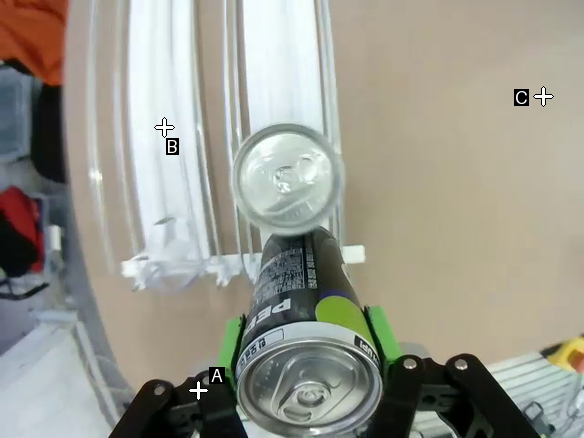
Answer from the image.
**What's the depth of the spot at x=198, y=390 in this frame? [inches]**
approx. 3.9 inches

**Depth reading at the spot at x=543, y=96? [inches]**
approx. 10.9 inches

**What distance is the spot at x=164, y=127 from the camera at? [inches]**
approx. 11.0 inches

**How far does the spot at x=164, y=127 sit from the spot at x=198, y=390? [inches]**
approx. 10.1 inches

